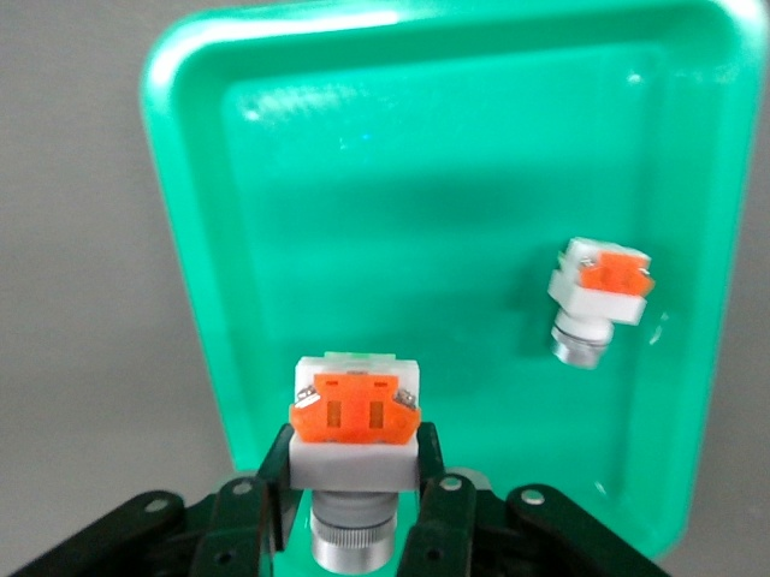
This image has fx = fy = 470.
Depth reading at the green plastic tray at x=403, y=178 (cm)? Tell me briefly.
It's 23.5 centimetres away.
